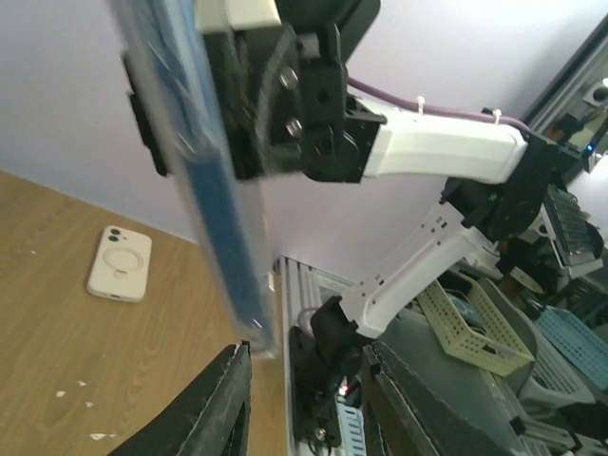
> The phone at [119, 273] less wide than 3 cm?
No
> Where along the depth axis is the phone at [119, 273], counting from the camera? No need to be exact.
~55 cm
